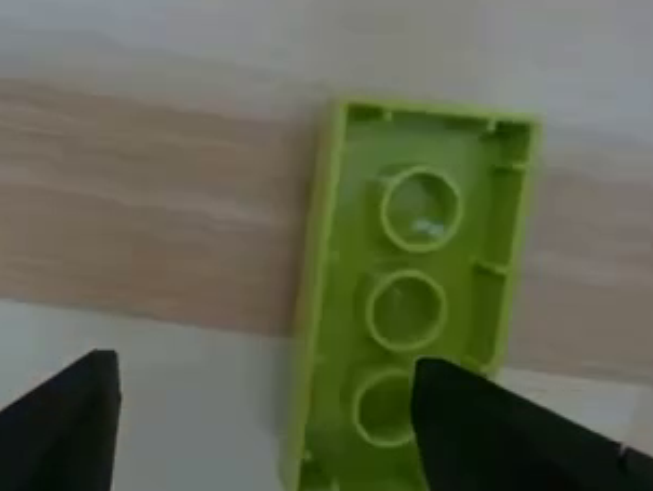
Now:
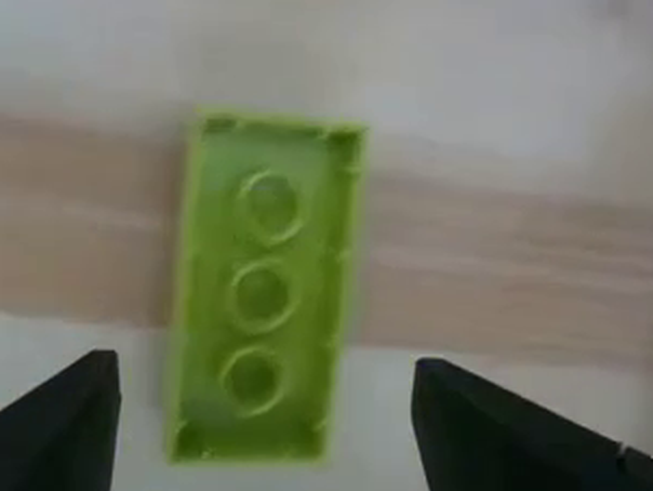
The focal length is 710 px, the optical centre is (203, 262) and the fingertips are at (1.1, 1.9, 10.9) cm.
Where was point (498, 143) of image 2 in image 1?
out of view
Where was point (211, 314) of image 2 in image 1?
[346, 327]
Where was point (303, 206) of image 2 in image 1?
[458, 208]
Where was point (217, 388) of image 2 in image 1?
[349, 412]
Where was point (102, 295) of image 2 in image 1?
[229, 300]
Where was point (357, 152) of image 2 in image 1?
[525, 147]
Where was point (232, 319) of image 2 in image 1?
[370, 333]
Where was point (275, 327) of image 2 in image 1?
[419, 345]
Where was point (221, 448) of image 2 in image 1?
[351, 482]
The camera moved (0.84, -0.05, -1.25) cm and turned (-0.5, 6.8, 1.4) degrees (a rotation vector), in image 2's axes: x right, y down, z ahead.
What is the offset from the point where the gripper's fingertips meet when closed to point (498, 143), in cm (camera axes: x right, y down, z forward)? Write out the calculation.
Same point in image 1: out of view, so can't triangulate
Depth ≈ 14.5 cm
Right of the camera = (x − centre x) × depth ÷ focal length = (498 − 203) × 14.5 ÷ 710 = 6.0 cm
Down from the camera = (y − centre y) × depth ÷ focal length = (143 − 262) × 14.5 ÷ 710 = -2.4 cm
From the fingertips = (right, down, depth) − fingertips = (6.0, -2.4, 14.5) − (1.1, 1.9, 10.9) = (4.9, -4.3, 3.6) cm
Between the fingers? no
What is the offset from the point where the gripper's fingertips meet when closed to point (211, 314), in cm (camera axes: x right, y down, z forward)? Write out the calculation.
Same point in image 1: (346, 327)
Lens distortion: small
Corrected for the turn = (346, 327) rotated by (0.5, -6.8, -1.4) degrees = (261, 317)
Shift in x = 261 − 211 = 50 px
Pixels from centre = 261 − 203 = 58 px
Depth = (focal length × move right − pixels from centre × move ahead) ÷ shift = (710 × 0.84 − 58 × (-1.25)) ÷ 50 = (596.4 − (-72.5)) ÷ 50 = 668.9 ÷ 50 = 13.4 cm
Right of the camera = (x − centre x) × depth ÷ focal length = (211 − 203) × 13.4 ÷ 710 = 0.2 cm
Down from the camera = (y − centre y) × depth ÷ focal length = (314 − 262) × 13.4 ÷ 710 = 1.0 cm
From the fingertips = (right, down, depth) − fingertips = (0.2, 1.0, 13.4) − (1.1, 1.9, 10.9) = (-0.9, -0.9, 2.5) cm
Between the fingers? no
